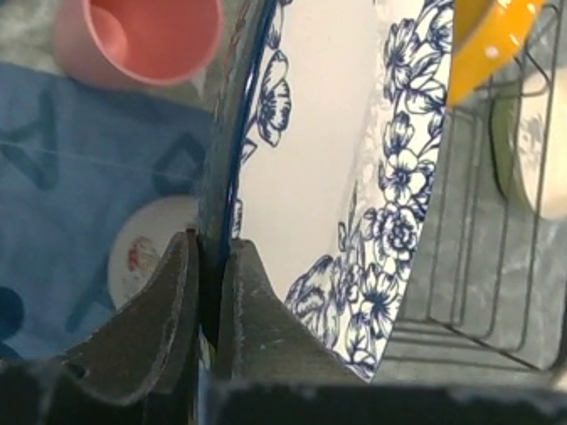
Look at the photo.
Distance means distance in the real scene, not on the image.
Distance of the spot at [175, 140] relative to the spot at [266, 288]?
35.7 cm.
What is the depth value of the spot at [22, 104]?
39.1 cm.
So how far away from us is the spot at [243, 224] in this picture?
18.2 cm.
More than 27 cm between the camera and the spot at [175, 140]?
Yes.
How far does the camera sit from the spot at [266, 288]?
10.8 cm.
i need the depth for the spot at [101, 351]
8.1 cm.
